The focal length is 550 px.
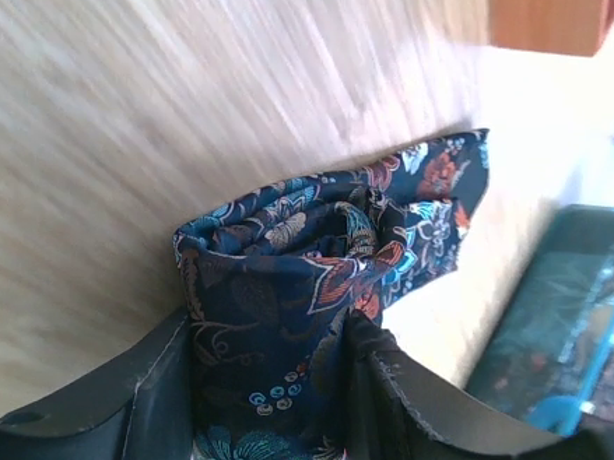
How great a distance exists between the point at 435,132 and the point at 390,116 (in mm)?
46

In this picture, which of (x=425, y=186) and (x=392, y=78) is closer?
(x=392, y=78)

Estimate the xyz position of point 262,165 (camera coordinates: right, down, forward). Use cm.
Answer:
(-1.3, -1.8, 15.9)

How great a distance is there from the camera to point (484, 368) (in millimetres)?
458

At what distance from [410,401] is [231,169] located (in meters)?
0.086

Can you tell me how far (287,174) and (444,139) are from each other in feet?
0.344

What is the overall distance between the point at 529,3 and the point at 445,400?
0.217 metres

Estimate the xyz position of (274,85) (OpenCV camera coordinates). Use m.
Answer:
(-0.009, -0.040, 0.153)

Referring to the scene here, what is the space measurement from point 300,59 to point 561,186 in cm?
44.6

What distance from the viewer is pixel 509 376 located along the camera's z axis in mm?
444

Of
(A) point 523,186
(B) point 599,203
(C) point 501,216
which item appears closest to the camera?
(C) point 501,216

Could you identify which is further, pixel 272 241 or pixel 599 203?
pixel 599 203

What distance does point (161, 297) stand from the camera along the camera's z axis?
14.1cm

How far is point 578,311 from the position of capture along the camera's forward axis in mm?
456

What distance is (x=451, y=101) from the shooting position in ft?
0.841

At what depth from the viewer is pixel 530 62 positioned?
1.099ft

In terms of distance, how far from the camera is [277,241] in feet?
0.488

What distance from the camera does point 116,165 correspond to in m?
0.118

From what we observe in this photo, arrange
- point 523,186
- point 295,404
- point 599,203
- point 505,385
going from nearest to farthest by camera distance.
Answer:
point 295,404 < point 523,186 < point 505,385 < point 599,203

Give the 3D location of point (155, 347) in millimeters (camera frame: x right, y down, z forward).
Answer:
(-30, 23, 106)

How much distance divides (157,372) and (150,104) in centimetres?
6.0

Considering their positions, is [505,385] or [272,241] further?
[505,385]

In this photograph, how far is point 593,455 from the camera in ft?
0.133
